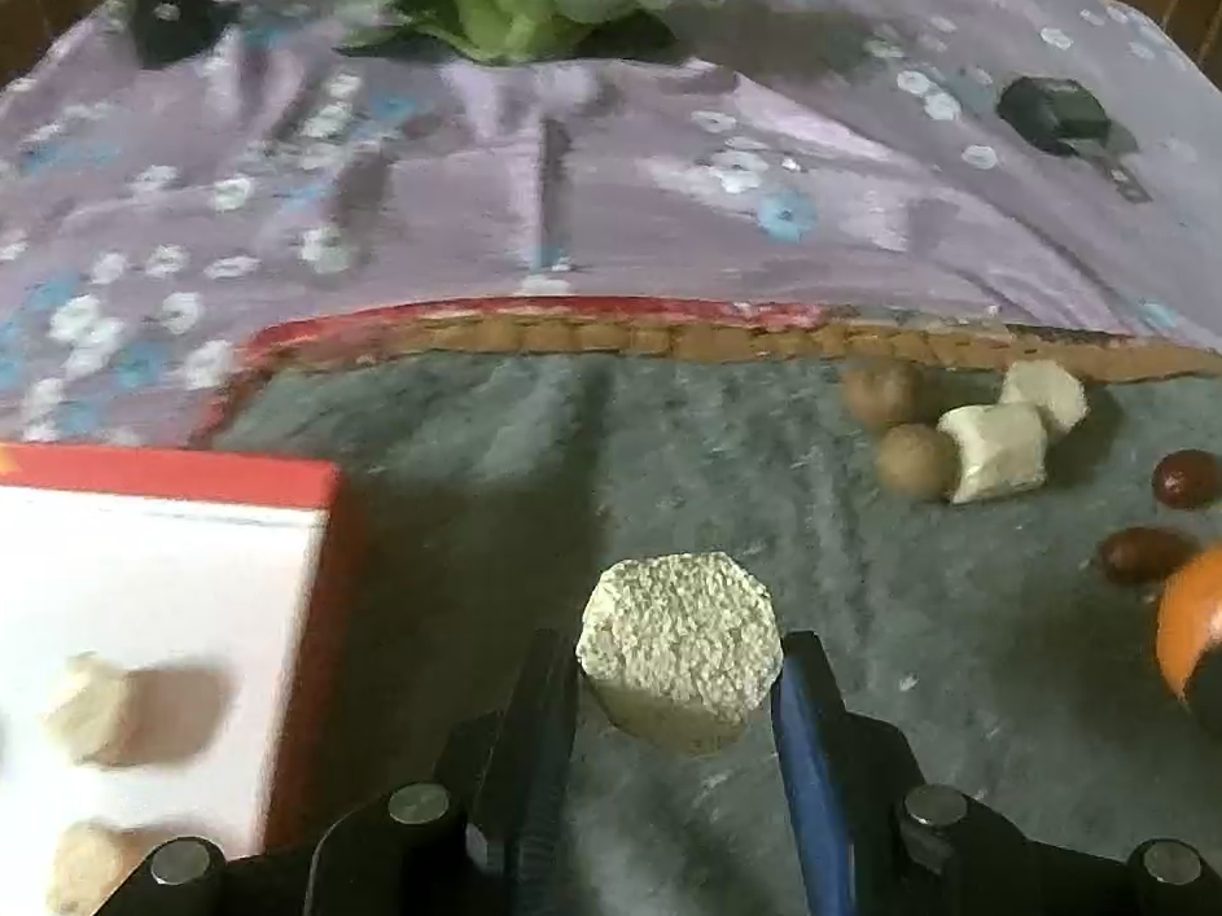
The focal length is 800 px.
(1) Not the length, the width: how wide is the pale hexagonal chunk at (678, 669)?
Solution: 29 millimeters, roughly.
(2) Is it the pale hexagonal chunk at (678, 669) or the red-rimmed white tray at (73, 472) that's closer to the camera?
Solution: The pale hexagonal chunk is in front.
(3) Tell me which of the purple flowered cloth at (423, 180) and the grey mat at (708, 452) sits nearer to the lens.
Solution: I'd say the grey mat.
